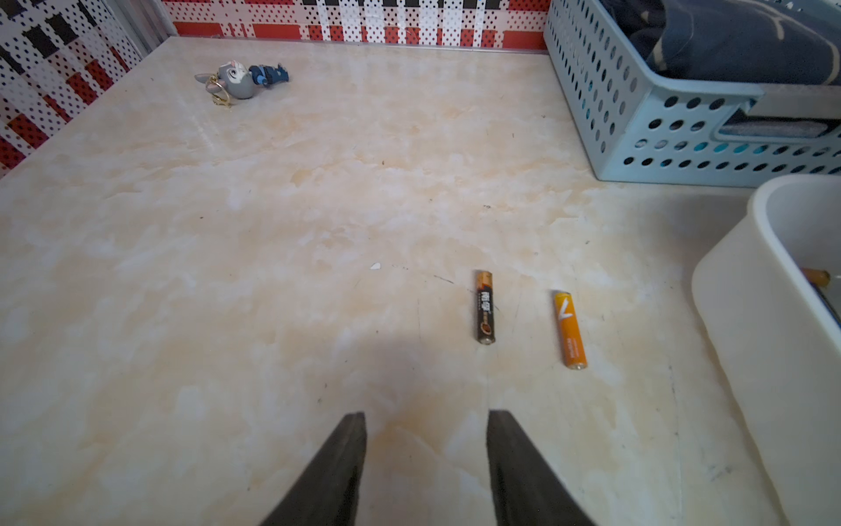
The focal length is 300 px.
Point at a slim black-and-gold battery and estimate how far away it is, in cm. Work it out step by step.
Pixel: (486, 336)
Edges: (485, 271), (486, 344)
Size in the image = √((486 − 485)² + (344 − 271)²) = 73 px
Actual size ≈ 4.4 cm
Distance = focal length × actual size / size in the image = 300 × 4.4 / 73 = 18.1 cm
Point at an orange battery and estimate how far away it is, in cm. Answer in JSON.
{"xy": [567, 324], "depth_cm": 17.7}
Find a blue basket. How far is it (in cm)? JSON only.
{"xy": [649, 121], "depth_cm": 20.5}
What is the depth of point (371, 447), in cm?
15.0
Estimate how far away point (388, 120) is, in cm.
30.0
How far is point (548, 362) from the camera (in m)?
0.173
